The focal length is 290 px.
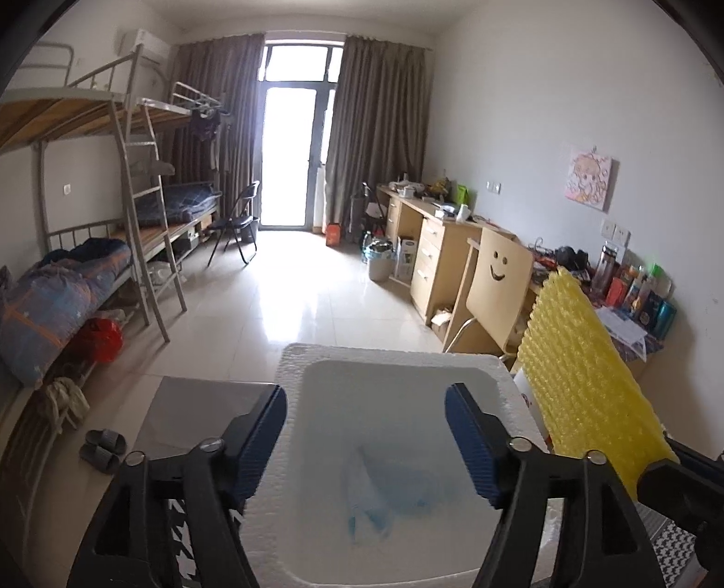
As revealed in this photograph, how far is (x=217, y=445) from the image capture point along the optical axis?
0.216 feet

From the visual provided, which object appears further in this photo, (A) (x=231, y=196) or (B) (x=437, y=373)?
(A) (x=231, y=196)

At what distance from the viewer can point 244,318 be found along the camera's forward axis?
177.6 centimetres

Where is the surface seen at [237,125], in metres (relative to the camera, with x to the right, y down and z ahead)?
(-1.445, -1.997, 2.671)

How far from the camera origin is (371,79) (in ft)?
8.937

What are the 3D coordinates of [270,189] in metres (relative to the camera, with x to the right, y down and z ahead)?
(-1.155, -1.348, 3.341)

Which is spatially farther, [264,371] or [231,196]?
[231,196]

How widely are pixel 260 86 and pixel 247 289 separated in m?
2.565

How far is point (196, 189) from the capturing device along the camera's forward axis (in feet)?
8.967

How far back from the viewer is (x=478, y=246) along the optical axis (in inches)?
48.86

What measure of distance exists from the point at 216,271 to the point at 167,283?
85.0cm

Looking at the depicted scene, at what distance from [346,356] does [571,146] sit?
1776 millimetres

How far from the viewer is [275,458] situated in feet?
0.392

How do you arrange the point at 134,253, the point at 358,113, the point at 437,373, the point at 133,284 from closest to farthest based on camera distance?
the point at 437,373 → the point at 134,253 → the point at 133,284 → the point at 358,113

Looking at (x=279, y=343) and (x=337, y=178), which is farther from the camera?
(x=337, y=178)

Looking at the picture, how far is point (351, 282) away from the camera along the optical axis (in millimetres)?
2443

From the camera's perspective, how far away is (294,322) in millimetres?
1822

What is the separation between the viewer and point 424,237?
193.3 centimetres

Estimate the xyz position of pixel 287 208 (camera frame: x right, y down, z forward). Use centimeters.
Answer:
(-96.6, -111.3, 349.7)

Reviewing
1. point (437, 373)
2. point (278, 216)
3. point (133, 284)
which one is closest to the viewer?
point (437, 373)

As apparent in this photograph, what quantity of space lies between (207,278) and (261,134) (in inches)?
76.16

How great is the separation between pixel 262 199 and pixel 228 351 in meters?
2.507

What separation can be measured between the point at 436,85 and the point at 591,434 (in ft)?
12.580
